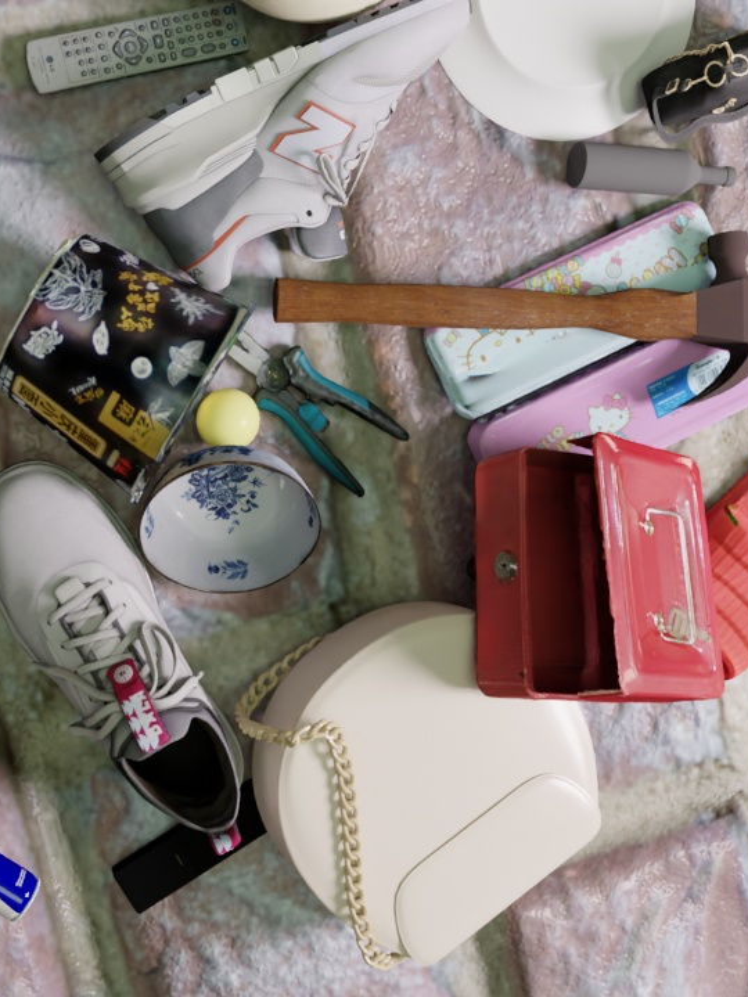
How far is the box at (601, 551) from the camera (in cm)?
78.1
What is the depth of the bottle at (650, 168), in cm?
83.6
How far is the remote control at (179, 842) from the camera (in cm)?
84.9
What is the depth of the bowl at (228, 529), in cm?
79.3
